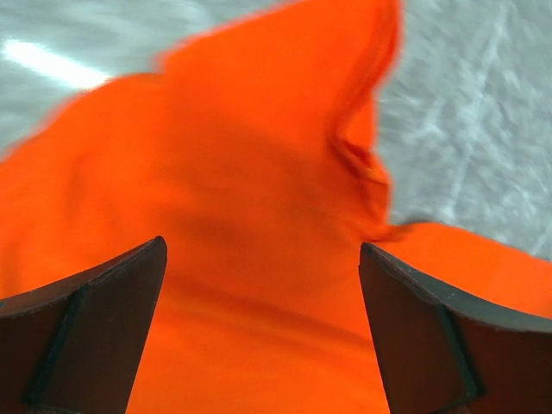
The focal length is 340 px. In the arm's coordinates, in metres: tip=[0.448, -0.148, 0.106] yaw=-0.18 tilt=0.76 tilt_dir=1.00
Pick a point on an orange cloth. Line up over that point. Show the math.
Orange cloth: pixel (233, 153)
Going straight down, the gripper lands at: (222, 211)
Offset right in the image: about 0.008 m
Offset up in the image: about 0.039 m
Image right, in the arm's axes = (cos(yaw), sin(yaw)) = (cos(-0.18), sin(-0.18)) = (0.984, -0.179)
Image up, in the arm's axes = (-sin(yaw), cos(yaw)) = (0.179, 0.984)
Move = offset right * image right + offset up * image up = 0.008 * (0.984, -0.179) + 0.039 * (0.179, 0.984) = (0.015, 0.037) m
Target = tip + move = (0.448, -0.148) + (0.015, 0.037) = (0.463, -0.111) m
Length of the move = sqrt(0.015^2 + 0.037^2) = 0.040 m
Lined up already (within 0.02 m)? 0.040 >= 0.02, so no
